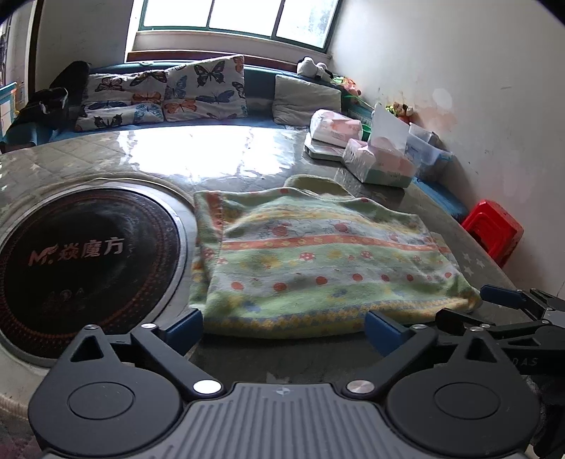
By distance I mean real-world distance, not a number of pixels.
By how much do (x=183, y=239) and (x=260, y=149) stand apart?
0.902 feet

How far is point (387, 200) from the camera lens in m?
0.421

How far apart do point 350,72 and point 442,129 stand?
1.268 meters

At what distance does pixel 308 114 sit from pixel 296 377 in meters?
2.009

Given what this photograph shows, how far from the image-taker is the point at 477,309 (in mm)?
267

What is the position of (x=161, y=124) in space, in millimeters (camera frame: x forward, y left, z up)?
(1348, 748, 747)

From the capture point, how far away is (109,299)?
17.7 centimetres

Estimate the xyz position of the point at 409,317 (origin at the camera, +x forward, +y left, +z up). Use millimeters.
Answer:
(211, -112, -62)

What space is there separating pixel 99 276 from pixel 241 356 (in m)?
0.142

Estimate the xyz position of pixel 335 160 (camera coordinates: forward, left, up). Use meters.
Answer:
(0.492, -0.101, 0.173)

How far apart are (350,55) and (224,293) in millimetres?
2958

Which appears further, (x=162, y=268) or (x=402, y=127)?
(x=402, y=127)

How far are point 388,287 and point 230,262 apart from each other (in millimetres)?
143

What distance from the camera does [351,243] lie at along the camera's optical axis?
0.830ft

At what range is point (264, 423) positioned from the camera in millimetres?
48

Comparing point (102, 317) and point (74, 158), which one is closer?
point (102, 317)

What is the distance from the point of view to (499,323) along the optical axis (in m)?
0.256

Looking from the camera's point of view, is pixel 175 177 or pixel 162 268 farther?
pixel 175 177

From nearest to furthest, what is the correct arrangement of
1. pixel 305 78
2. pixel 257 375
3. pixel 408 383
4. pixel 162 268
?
pixel 408 383 → pixel 257 375 → pixel 162 268 → pixel 305 78

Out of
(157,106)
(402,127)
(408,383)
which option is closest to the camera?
(408,383)

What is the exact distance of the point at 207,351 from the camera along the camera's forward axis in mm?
166

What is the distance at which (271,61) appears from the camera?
199.1 centimetres

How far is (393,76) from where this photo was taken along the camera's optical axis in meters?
1.790
